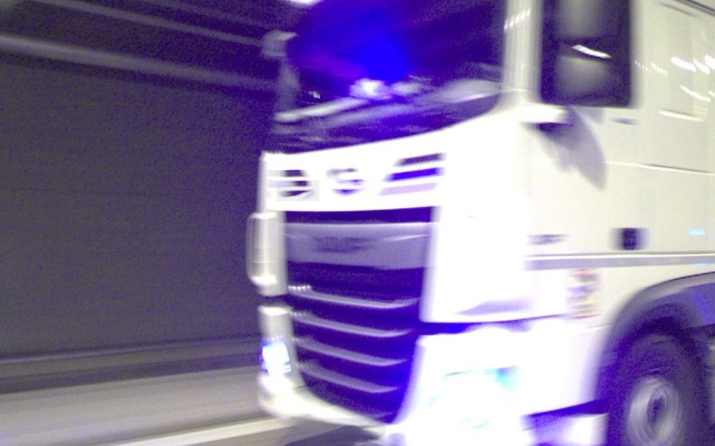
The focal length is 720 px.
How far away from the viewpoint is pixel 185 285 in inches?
378

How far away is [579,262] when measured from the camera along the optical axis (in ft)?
11.7

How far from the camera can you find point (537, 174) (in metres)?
3.63

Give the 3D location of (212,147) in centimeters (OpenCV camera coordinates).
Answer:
(-191, -97, 991)

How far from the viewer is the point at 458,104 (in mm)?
4157

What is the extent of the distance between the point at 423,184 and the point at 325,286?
1.29m

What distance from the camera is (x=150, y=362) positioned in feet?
27.6

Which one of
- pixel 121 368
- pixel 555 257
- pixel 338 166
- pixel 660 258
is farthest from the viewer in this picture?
pixel 121 368

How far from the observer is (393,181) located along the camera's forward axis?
4.51 m

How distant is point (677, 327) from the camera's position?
176 inches

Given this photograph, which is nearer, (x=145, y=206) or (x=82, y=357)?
(x=82, y=357)

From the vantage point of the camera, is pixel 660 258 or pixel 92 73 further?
pixel 92 73

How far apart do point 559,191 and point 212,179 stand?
22.6 ft

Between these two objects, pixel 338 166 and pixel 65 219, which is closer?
pixel 338 166

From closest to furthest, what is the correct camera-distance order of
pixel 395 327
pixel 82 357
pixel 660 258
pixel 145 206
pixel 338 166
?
pixel 660 258, pixel 395 327, pixel 338 166, pixel 82 357, pixel 145 206

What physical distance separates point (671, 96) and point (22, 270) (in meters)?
7.24

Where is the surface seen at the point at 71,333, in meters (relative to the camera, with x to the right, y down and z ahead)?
(-3.30, 1.24, 8.77)

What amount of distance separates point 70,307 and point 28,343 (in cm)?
57

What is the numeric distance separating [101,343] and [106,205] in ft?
5.27

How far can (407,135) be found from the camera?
176 inches

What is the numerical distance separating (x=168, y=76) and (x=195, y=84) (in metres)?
0.38

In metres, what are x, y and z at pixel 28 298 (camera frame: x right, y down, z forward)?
(-3.69, 0.84, 8.57)

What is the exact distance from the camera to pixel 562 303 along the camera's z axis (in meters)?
3.60
